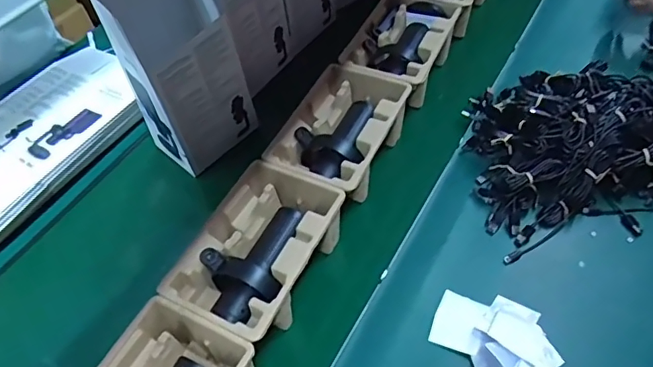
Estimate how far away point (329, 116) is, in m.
0.731
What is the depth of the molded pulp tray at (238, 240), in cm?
66.3
